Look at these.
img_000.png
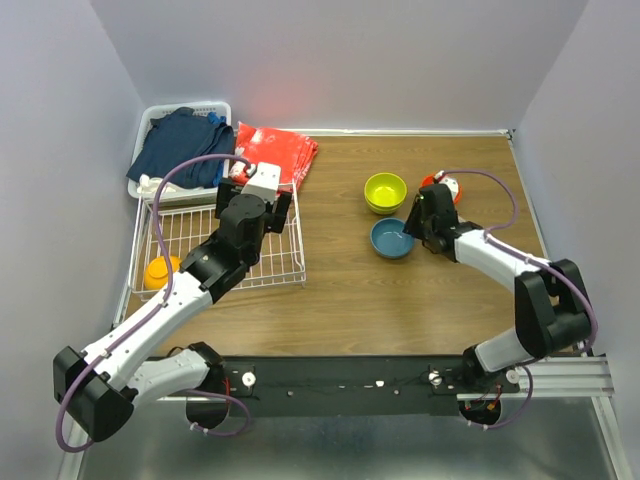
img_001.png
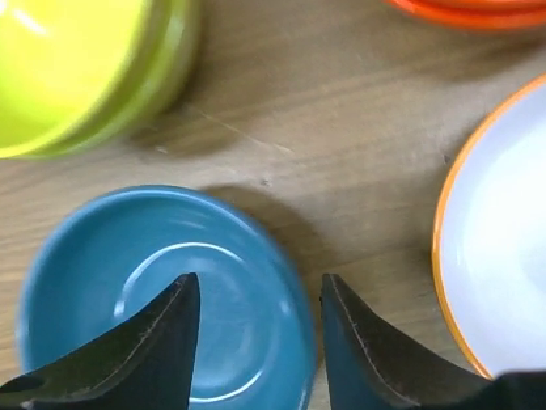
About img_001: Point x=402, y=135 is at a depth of 205 mm.
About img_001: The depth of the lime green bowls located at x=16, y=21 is 202 mm.
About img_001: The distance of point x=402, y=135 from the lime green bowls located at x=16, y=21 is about 158 mm.
